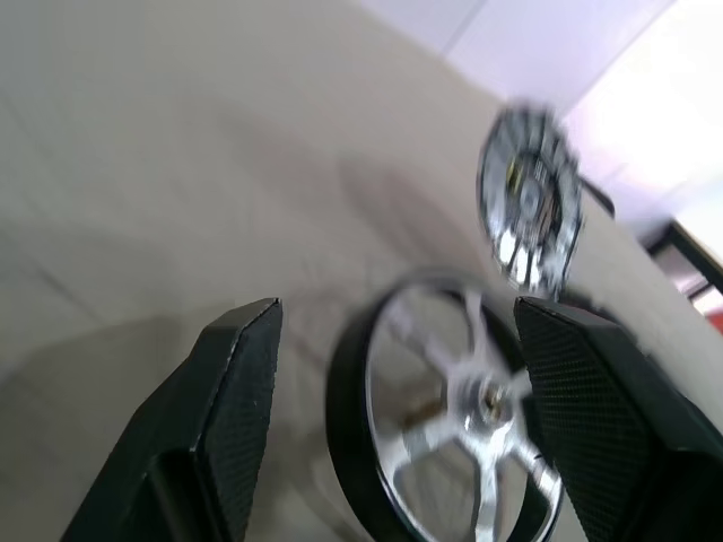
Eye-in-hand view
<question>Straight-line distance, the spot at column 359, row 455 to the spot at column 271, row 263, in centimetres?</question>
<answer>I get 7 centimetres.</answer>
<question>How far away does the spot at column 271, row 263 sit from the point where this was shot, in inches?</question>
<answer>Its depth is about 6 inches.</answer>
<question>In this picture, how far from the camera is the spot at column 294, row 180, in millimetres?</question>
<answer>Estimated at 190 millimetres.</answer>
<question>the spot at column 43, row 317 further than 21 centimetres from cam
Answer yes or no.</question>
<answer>no</answer>
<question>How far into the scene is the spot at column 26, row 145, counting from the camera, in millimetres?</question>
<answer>Roughly 120 millimetres from the viewpoint.</answer>
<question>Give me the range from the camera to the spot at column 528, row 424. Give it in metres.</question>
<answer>It's 0.12 metres away.</answer>
